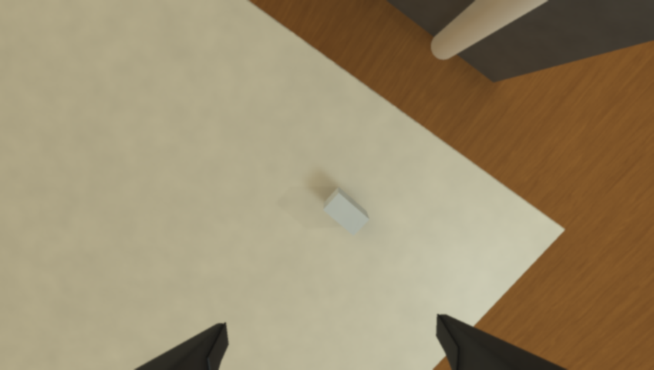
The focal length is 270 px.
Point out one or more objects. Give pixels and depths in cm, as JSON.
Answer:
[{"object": "block", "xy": [345, 211], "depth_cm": 36.4}]

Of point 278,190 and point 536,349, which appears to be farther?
point 536,349

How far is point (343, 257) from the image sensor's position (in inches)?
16.45

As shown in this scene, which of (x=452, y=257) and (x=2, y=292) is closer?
(x=452, y=257)

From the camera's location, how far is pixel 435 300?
42.8cm

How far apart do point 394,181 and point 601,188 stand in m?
1.111

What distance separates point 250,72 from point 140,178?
22.4 cm

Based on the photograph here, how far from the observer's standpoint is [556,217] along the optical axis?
104.4cm

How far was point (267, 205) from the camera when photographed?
1.324 ft

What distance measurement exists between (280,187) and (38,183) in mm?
361

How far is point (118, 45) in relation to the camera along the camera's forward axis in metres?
0.362

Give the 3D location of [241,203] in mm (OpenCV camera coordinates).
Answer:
(-127, 27, 404)

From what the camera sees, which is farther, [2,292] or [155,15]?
[2,292]

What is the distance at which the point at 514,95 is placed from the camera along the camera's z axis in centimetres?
95.4

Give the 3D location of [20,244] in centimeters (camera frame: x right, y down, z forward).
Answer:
(-48.2, 9.4, 43.1)

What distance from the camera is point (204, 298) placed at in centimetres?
44.1

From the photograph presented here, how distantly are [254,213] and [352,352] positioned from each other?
28.4cm

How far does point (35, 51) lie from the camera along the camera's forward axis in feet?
1.204
